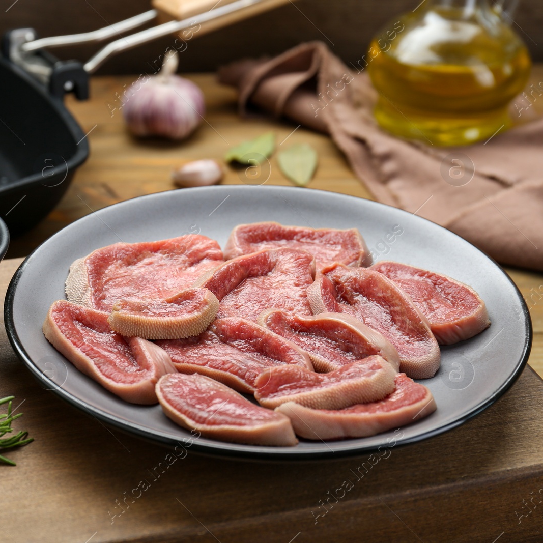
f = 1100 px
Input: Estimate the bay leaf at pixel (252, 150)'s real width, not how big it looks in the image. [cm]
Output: 2.0 centimeters
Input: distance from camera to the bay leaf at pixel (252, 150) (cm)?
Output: 82.1 centimeters
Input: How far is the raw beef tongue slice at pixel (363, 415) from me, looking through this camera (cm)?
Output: 46.2 centimeters
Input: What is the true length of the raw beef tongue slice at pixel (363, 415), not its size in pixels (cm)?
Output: 6.0 centimeters
